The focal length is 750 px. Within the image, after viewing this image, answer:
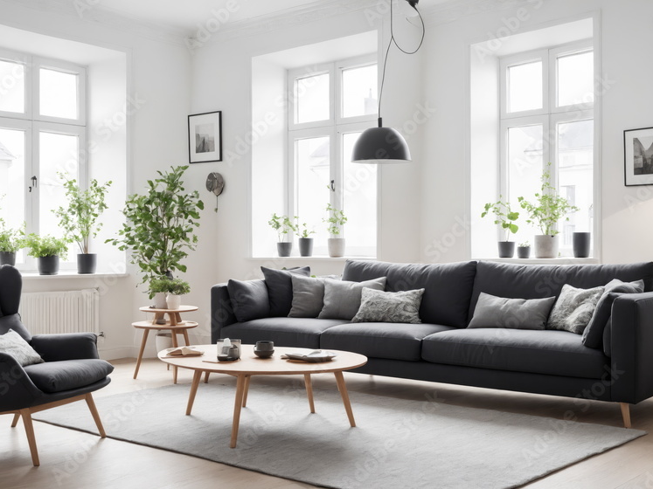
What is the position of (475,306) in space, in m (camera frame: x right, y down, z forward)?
(1.01, 0.42, 5.05)

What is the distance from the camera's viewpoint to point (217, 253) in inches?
292

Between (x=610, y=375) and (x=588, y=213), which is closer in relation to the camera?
(x=610, y=375)

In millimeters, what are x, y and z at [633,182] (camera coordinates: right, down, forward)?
(2162, -440, 5276)

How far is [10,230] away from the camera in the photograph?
6.33 meters

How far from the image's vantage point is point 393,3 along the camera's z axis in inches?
241

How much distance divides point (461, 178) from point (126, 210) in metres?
2.85

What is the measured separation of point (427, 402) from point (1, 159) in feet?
14.3

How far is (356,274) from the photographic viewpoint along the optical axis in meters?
5.78

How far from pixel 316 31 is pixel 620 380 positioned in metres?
4.16

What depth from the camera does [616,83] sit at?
535 cm

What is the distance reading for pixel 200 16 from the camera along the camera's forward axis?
22.6 feet

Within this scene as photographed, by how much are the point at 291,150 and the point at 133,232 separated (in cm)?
173

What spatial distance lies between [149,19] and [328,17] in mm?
1701

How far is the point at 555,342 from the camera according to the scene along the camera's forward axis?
13.6ft

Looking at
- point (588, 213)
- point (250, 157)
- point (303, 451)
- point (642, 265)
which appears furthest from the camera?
point (250, 157)

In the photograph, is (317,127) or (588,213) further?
(317,127)

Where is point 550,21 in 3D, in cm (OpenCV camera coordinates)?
(169, -168, 564)

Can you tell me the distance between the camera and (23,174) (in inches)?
265

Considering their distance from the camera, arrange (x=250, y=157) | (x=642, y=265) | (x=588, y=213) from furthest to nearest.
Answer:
(x=250, y=157) → (x=588, y=213) → (x=642, y=265)

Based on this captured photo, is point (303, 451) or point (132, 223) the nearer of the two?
point (303, 451)

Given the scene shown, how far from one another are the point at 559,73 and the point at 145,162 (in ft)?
12.4

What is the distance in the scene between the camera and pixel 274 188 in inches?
290
